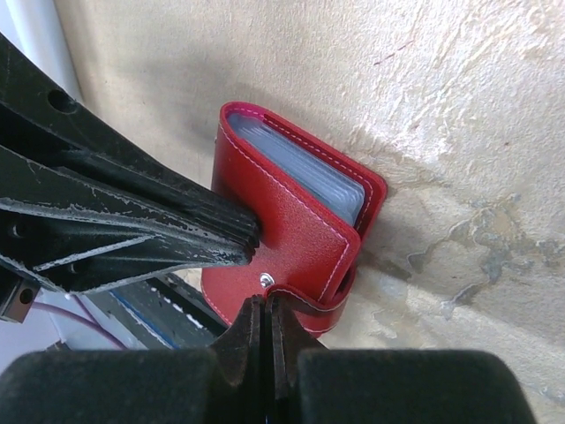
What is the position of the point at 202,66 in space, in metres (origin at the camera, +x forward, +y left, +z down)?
(0.172, 0.036, -0.065)

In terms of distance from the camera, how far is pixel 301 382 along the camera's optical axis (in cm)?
3.5

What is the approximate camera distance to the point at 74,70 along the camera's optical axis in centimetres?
25.8

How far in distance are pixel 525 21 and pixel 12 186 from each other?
5.54 inches

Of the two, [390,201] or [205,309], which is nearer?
[390,201]

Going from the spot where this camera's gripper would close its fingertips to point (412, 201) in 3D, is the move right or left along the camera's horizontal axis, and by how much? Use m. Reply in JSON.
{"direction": "right", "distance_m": 0.050}

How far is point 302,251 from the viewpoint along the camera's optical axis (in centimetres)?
13.9

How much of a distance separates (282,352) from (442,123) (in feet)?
0.263

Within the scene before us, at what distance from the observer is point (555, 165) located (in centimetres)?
10.0

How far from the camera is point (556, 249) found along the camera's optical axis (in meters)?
0.108

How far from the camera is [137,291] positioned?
366mm

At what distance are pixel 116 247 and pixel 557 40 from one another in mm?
141

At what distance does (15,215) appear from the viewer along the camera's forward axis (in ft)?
0.426

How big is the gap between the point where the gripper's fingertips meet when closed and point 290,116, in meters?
0.076

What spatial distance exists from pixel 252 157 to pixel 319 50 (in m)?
0.043

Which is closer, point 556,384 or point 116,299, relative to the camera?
point 556,384

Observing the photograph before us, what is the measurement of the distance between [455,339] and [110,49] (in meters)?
0.228

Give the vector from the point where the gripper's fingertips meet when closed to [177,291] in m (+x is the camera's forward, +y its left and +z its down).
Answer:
(0.160, 0.078, 0.026)

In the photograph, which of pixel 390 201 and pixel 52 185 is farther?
pixel 390 201

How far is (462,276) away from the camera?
0.433 feet

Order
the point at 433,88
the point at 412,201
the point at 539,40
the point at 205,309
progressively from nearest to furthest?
the point at 539,40 < the point at 433,88 < the point at 412,201 < the point at 205,309

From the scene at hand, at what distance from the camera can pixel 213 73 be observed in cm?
16.9

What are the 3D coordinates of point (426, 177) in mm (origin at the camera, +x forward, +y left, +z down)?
(125, -46, -11)

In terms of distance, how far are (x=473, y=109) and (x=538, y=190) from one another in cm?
2.8

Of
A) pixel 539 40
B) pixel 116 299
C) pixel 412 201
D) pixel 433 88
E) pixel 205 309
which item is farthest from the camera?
pixel 116 299

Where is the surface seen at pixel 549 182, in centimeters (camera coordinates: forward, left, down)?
(10.2, -7.1, -0.8)

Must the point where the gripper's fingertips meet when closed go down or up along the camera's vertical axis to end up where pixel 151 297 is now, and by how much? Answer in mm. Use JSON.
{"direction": "down", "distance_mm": 40}
